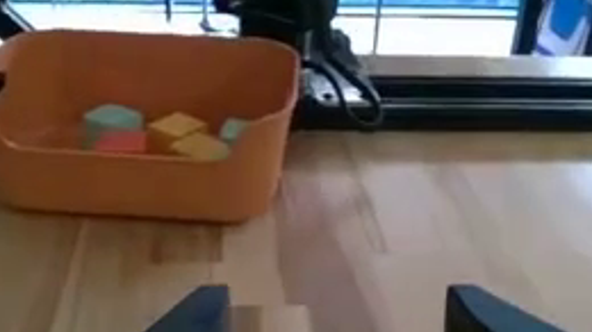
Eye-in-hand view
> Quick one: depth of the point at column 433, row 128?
60.8 cm
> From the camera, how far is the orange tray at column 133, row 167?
43.7 cm
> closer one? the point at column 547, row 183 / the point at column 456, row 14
The point at column 547, row 183
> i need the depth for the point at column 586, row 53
246.6 cm
